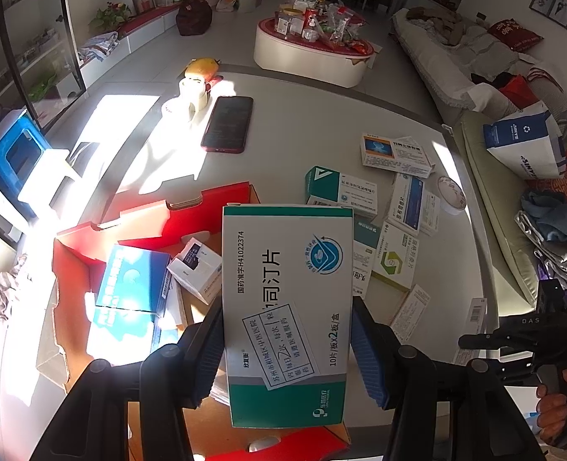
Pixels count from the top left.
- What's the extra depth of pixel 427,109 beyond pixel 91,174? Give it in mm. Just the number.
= 665
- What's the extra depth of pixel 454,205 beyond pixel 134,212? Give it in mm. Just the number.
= 191
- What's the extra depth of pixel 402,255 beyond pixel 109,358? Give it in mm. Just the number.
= 161
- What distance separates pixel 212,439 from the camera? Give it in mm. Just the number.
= 208
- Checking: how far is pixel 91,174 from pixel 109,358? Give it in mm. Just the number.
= 1119
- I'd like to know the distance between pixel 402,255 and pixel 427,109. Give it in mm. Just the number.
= 1851
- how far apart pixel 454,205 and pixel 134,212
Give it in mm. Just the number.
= 530
